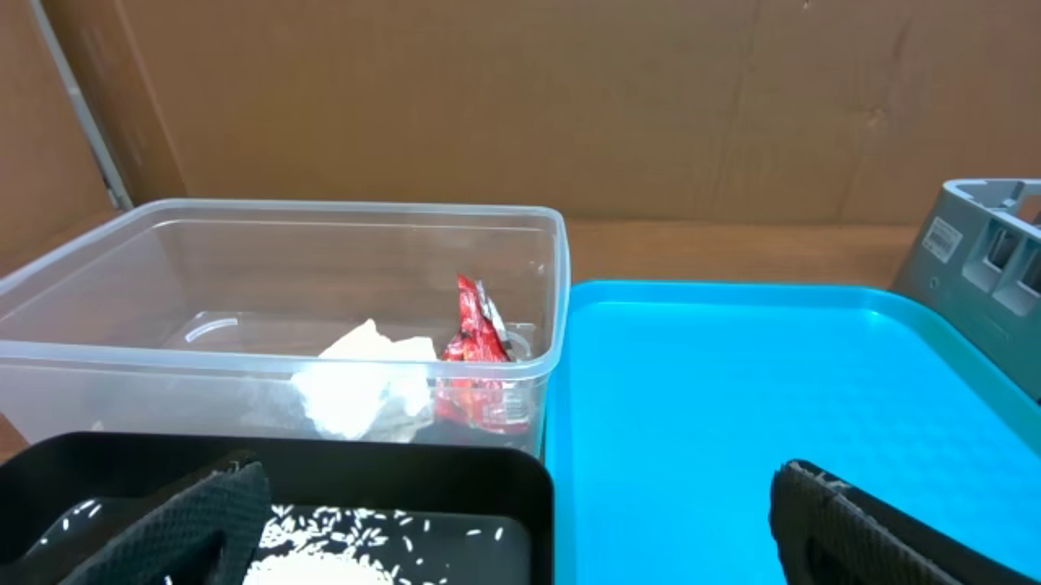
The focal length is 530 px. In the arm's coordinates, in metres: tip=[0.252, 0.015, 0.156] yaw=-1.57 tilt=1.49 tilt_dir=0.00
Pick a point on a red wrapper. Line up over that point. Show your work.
Red wrapper: pixel (479, 403)
Spot straight below the gripper: below the picture
Gap right in the picture ≈ -0.019 m
Gap up in the picture ≈ 0.122 m
Picture right, in the arm's axes = (cos(yaw), sin(yaw)) = (cos(-1.57), sin(-1.57)) = (0.001, -1.000)
Picture up, in the arm's axes = (-sin(yaw), cos(yaw)) = (1.000, 0.001)
Move = gap right · picture right + gap up · picture up = -0.019 · (0.001, -1.000) + 0.122 · (1.000, 0.001) = (0.122, 0.019) m
Target = tip + move = (0.252, 0.015) + (0.122, 0.019) = (0.374, 0.034) m
Distance to move = √(0.122² + 0.019²) = 0.123 m
Lined up before the move (within 0.02 m)? 0.123 ≥ 0.02, so no
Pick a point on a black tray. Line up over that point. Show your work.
Black tray: pixel (452, 501)
Spot straight below the gripper: below the picture
Gap right in the picture ≈ -0.035 m
Gap up in the picture ≈ 0.117 m
Picture right, in the arm's axes = (cos(yaw), sin(yaw)) = (cos(-1.57), sin(-1.57)) = (0.001, -1.000)
Picture up, in the arm's axes = (-sin(yaw), cos(yaw)) = (1.000, 0.001)
Move = gap right · picture right + gap up · picture up = -0.035 · (0.001, -1.000) + 0.117 · (1.000, 0.001) = (0.117, 0.035) m
Target = tip + move = (0.252, 0.015) + (0.117, 0.035) = (0.369, 0.050) m
Distance to move = √(0.117² + 0.035²) = 0.122 m
Lined up before the move (within 0.02 m)? 0.122 ≥ 0.02, so no
